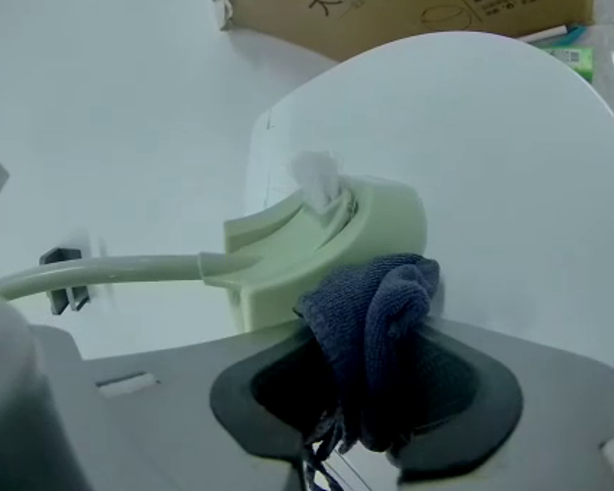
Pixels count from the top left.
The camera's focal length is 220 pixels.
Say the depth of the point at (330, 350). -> 3.4 inches
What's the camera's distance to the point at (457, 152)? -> 4.2 inches
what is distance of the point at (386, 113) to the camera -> 6.1 inches
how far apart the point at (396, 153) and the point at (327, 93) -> 5.9 inches
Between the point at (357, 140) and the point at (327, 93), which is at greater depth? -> The point at (327, 93)
